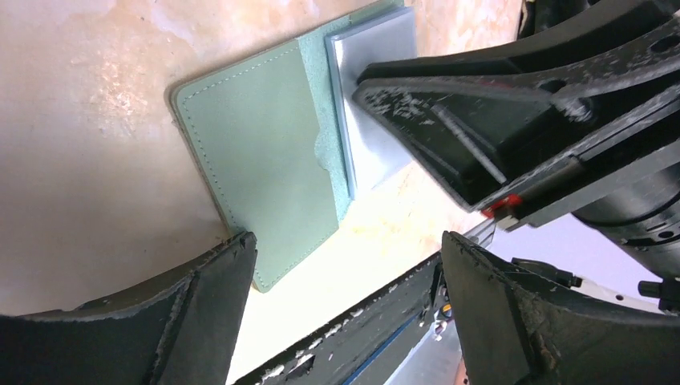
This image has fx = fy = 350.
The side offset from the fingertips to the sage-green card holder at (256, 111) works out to 36mm to the left.
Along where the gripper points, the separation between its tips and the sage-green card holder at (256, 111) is 33mm.
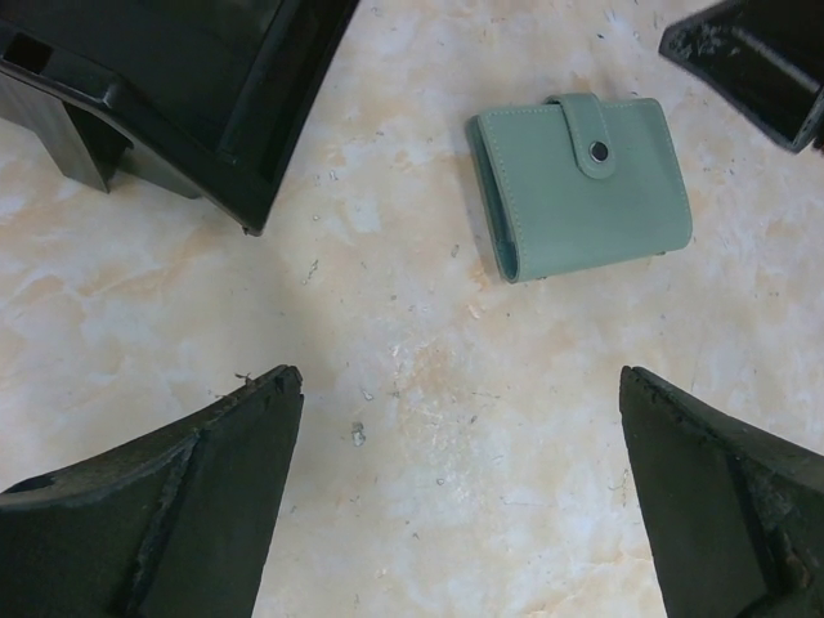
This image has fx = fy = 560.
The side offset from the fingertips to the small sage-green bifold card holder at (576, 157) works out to 53mm to the right.
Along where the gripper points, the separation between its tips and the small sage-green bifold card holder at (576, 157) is 132mm.
